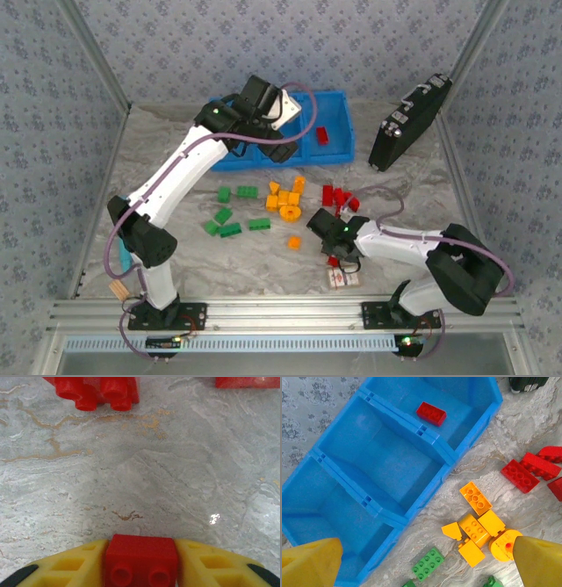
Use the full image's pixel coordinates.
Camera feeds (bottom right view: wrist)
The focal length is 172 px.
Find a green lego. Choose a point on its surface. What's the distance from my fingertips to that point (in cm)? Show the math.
Where the fingertips would meet: at (426, 546), depth ~ 9.3 cm
Green lego: at (428, 564), depth ~ 33.6 cm
Ahead = object depth - fingertip depth = 33.6 - 9.3 = 24.3 cm
Right of the fingertips ~ 0.8 cm
Down from the fingertips ~ 12.8 cm
Total distance = sqrt(ahead**2 + right**2 + down**2) = sqrt(24.3**2 + 0.8**2 + 12.8**2) = 27.5 cm
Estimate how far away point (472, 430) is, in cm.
32.9
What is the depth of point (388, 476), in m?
0.410
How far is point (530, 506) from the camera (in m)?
0.330
